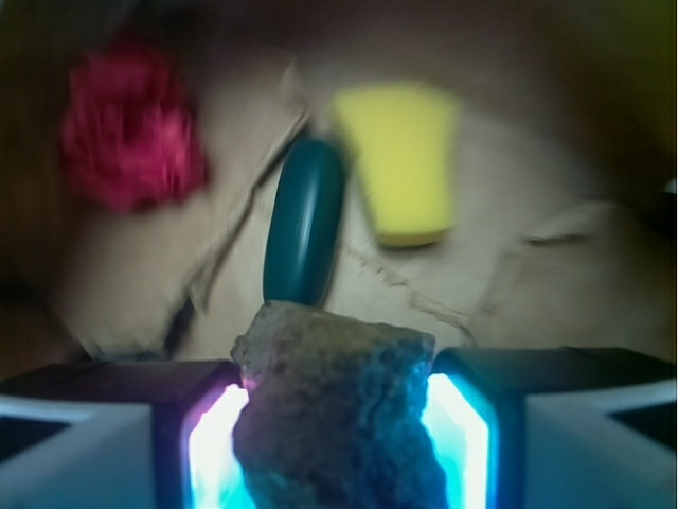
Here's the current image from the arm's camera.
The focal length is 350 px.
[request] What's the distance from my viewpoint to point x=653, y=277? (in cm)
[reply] 12.4
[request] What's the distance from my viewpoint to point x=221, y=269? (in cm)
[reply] 15.1
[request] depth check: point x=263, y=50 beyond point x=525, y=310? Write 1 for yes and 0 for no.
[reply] 1
